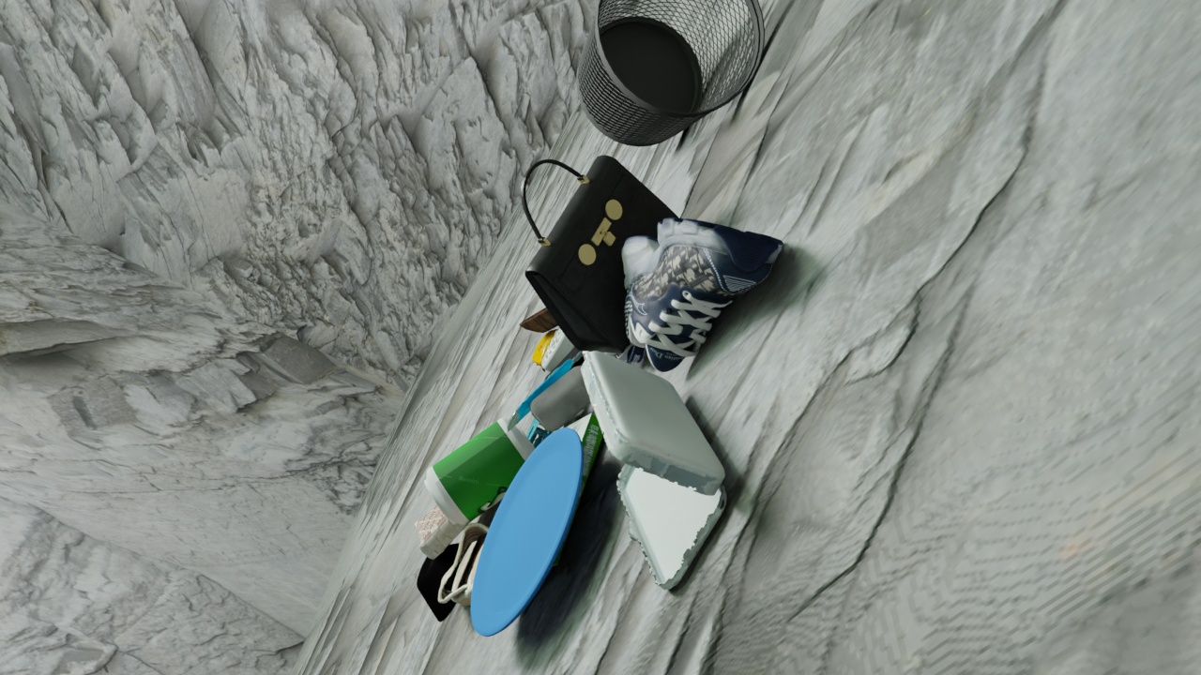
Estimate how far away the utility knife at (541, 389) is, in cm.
110.0
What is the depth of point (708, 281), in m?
0.752
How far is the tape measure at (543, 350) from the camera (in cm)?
136.5
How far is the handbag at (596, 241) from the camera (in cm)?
92.7
